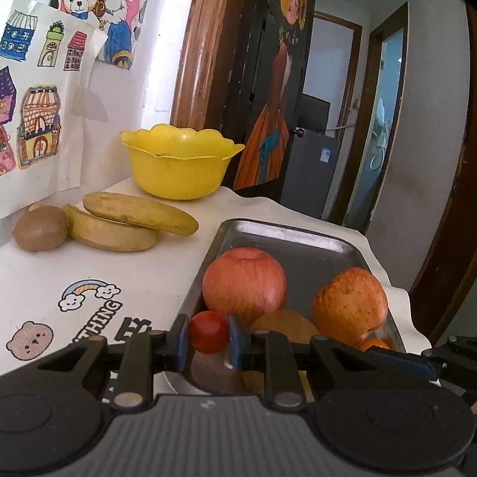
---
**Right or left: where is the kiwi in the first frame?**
Left.

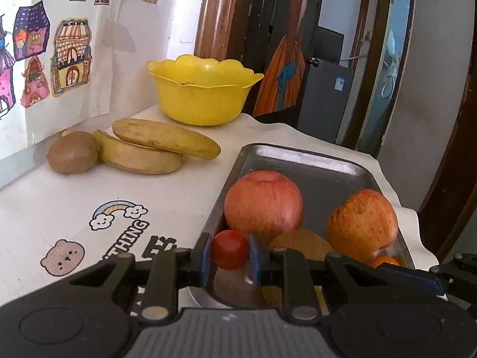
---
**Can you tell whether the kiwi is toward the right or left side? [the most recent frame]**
Left.

